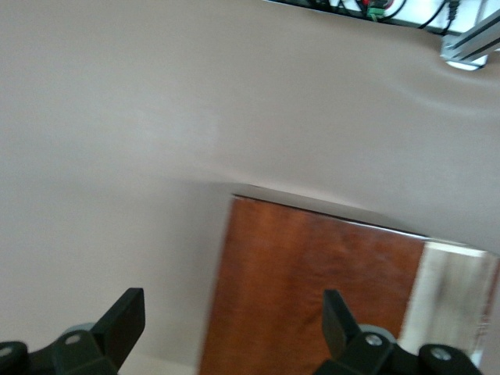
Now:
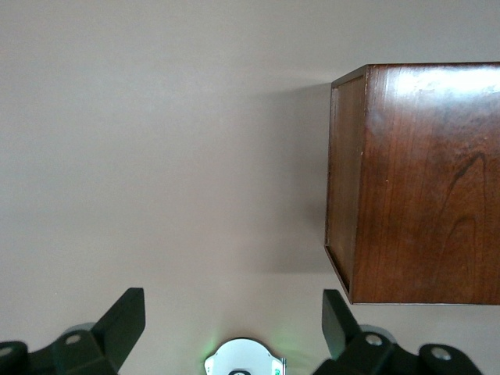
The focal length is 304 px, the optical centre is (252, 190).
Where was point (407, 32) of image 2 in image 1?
[324, 155]
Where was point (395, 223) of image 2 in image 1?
[240, 354]
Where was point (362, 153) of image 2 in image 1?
[217, 277]
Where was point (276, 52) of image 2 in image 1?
[198, 145]
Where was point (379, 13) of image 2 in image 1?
[300, 132]
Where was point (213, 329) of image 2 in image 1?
out of view
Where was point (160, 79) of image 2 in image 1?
[86, 143]
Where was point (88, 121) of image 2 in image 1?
[9, 165]
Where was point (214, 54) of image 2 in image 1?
[141, 133]
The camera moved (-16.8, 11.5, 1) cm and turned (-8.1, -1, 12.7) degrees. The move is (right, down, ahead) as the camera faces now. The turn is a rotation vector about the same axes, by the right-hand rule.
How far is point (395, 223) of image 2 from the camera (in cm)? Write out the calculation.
Same point in image 1: (240, 354)
Lens distortion: small
Corrected for the turn = (240, 354) rotated by (8.1, 1, -12.7) degrees = (275, 301)
Shift in x = 275 − 395 = -120 px
Pixels from centre = 275 − 252 = 23 px
Depth = (focal length × move right − pixels from centre × move ahead) / shift = (304 × (-16.8) − 23 × 1) / (-120) = (-5107.2 − 23) / (-120) = -5130.2 / (-120) = 42.8 cm
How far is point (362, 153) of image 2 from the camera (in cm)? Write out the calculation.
Same point in image 1: (217, 277)
Lens distortion: small
Corrected for the turn = (217, 277) rotated by (8.1, 1, -12.7) degrees = (238, 237)
Shift in x = 238 − 362 = -124 px
Pixels from centre = 238 − 252 = -14 px
Depth = (focal length × move right − pixels from centre × move ahead) / shift = (304 × (-16.8) − (-14) × 1) / (-124) = (-5107.2 − (-14)) / (-124) = -5093.2 / (-124) = 41.1 cm
